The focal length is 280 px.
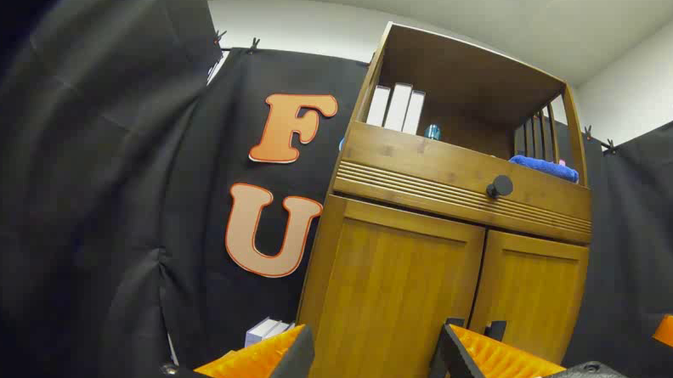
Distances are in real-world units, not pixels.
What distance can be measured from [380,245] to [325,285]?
11.2cm

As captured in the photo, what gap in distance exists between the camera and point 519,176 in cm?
43.0

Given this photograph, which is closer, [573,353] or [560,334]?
[560,334]

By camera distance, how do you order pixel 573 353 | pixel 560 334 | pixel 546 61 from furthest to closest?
pixel 546 61
pixel 573 353
pixel 560 334

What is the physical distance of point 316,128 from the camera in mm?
902

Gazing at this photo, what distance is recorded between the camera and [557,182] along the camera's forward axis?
0.421 metres

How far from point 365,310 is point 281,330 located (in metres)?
0.304

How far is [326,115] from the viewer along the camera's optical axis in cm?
91.6

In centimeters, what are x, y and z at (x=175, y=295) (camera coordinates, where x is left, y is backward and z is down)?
(58.5, -76.7, 40.6)

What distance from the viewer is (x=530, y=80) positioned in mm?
633

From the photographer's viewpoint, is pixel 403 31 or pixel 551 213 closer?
pixel 551 213

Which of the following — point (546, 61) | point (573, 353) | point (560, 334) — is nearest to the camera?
point (560, 334)

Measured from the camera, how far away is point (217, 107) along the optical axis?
0.927 m

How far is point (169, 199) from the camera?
0.791 m

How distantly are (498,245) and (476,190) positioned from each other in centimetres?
12.0

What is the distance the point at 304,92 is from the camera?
96.0 cm

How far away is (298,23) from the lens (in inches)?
68.44

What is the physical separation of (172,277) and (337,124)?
0.831m

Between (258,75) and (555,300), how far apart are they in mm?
1275

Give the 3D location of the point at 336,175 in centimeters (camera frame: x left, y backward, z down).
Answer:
(0.1, -44.4, -2.5)

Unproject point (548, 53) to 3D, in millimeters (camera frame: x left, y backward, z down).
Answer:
(-1737, -1513, -1378)

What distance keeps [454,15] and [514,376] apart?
2466 mm

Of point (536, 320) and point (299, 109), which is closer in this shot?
point (536, 320)
